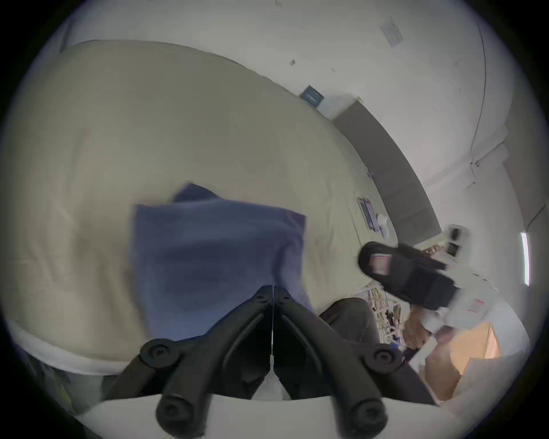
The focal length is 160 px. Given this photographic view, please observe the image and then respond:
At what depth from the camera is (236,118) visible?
33.9 cm

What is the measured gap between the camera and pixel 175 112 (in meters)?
0.23

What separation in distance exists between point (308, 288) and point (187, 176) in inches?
10.83

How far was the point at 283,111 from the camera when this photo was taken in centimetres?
55.8

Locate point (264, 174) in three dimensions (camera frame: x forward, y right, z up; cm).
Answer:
(31.6, -2.1, 9.2)

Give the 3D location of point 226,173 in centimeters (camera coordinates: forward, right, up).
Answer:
(25.5, -8.1, 7.8)

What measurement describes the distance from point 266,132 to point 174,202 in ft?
1.03

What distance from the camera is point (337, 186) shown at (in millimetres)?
537

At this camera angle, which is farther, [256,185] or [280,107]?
[280,107]

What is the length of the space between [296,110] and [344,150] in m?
0.36

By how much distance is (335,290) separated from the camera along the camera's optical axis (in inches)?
12.80

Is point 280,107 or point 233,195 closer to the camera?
point 233,195

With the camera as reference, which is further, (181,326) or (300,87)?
(300,87)

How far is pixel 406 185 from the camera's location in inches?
29.32

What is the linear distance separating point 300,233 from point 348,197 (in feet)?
1.17

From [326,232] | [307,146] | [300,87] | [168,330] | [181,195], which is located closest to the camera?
[168,330]

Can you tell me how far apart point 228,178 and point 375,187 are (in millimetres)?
939

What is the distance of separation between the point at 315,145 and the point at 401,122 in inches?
67.92

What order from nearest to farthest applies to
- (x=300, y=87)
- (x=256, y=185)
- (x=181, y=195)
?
(x=181, y=195)
(x=256, y=185)
(x=300, y=87)

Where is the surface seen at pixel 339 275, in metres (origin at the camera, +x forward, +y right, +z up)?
(0.352, 0.152, -0.131)

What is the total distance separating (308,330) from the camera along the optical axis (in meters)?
0.06

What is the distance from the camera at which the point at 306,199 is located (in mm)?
375

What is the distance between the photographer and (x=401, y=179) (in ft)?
2.51
